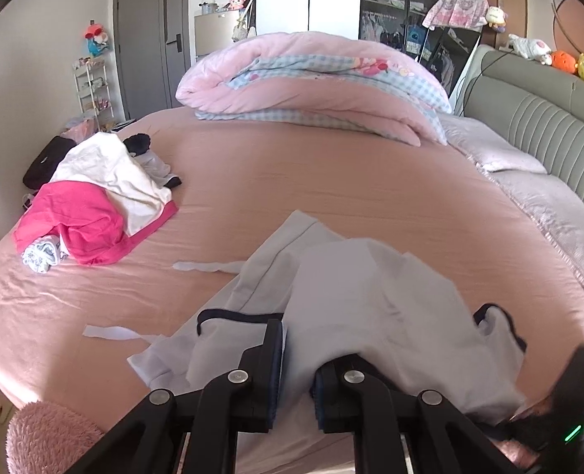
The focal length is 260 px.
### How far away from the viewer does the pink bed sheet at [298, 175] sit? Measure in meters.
0.532

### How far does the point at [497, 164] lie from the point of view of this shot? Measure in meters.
0.655

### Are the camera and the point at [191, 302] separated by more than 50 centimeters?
no

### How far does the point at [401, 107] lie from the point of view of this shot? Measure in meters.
0.680

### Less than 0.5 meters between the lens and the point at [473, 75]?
no

